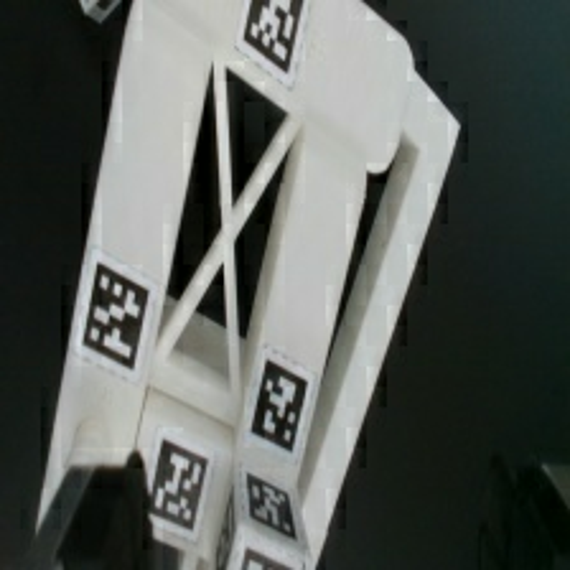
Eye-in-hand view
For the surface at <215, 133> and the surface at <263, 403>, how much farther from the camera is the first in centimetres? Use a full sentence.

The depth gap between the surface at <263, 403> and the farther surface at <215, 133> is 7.9 cm.

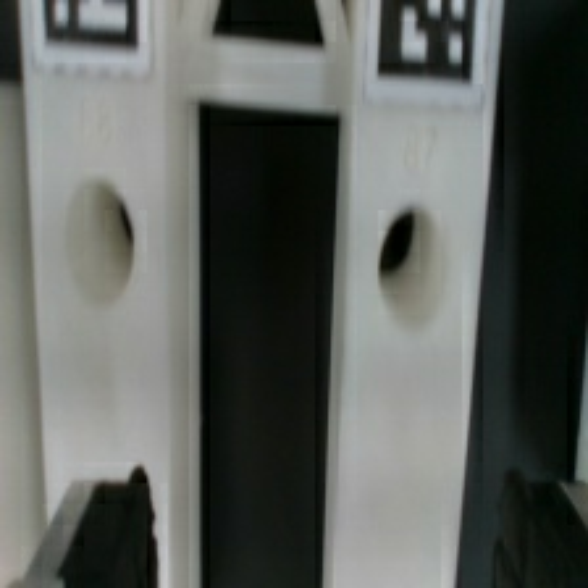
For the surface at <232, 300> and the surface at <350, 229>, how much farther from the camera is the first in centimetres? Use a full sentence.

The depth gap between the surface at <350, 229> and the farther surface at <232, 300> is 3.1 cm.

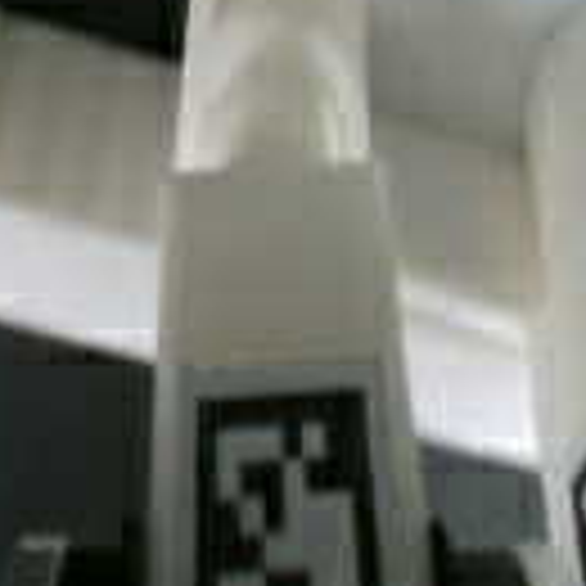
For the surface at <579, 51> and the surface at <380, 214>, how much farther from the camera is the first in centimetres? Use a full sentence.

The depth gap between the surface at <380, 214> and the farther surface at <579, 51> is 5.7 cm.

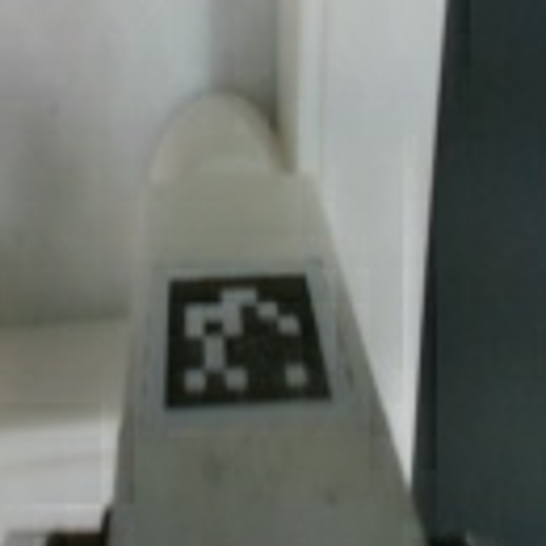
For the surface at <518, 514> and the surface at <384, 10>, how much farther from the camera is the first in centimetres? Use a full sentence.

The depth gap between the surface at <384, 10> and the farther surface at <518, 514> is 6.5 cm.

